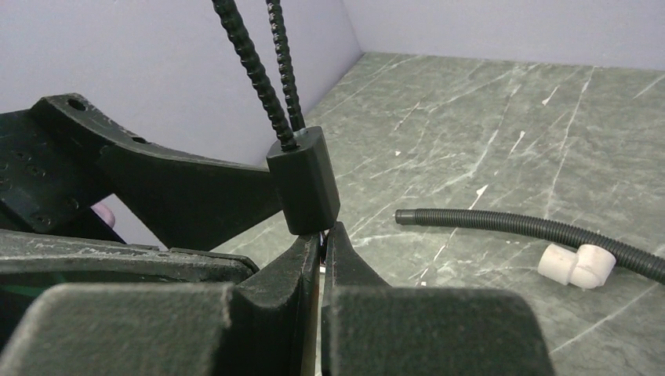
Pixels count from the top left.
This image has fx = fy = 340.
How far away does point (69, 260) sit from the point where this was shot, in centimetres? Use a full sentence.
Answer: From the lens, point (69, 260) is about 8.3 cm away.
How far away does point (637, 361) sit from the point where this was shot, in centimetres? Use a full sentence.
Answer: From the lens, point (637, 361) is about 31.7 cm away.
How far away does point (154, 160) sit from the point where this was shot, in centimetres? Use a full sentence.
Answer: From the lens, point (154, 160) is about 15.3 cm away.
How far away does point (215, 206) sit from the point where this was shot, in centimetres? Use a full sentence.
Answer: From the lens, point (215, 206) is about 16.0 cm away.
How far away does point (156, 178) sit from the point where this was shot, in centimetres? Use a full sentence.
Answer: From the lens, point (156, 178) is about 15.6 cm away.
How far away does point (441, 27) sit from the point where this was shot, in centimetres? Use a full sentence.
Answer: From the lens, point (441, 27) is about 70.0 cm away.
